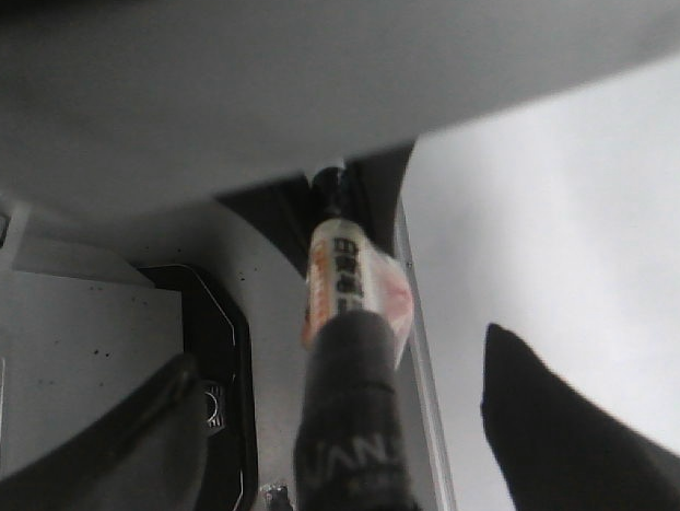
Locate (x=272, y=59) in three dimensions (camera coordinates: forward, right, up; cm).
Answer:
(8.0, -1.0, 2.9)

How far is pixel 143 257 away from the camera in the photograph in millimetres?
1110

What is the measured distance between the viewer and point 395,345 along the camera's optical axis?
0.420 ft

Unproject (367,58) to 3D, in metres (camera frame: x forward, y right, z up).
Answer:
(0.083, 0.004, 0.030)

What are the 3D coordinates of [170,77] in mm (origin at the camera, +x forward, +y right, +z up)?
(80, -25, 27)

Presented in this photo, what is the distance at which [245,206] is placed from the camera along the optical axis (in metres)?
0.138

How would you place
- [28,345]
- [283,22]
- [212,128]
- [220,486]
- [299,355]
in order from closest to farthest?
[283,22] < [212,128] < [28,345] < [220,486] < [299,355]

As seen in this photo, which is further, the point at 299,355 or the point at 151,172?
the point at 299,355

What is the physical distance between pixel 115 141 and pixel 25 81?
18 mm

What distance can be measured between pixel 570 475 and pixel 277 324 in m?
1.037

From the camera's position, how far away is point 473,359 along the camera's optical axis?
38.5cm

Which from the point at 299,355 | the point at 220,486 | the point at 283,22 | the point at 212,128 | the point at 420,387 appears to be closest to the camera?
the point at 283,22

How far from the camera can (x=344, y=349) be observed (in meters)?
0.109

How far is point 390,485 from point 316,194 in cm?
9.4

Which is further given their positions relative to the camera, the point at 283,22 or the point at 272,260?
the point at 272,260

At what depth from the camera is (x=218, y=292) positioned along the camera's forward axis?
41.20 inches

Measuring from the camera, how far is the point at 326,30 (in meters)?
0.075

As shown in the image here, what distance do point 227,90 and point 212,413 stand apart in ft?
2.824

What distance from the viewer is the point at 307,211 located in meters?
0.154

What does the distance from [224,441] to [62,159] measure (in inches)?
35.09

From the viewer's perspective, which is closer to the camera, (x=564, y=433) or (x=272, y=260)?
(x=564, y=433)

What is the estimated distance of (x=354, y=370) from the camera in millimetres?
102

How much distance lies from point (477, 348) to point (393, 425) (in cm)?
31.0
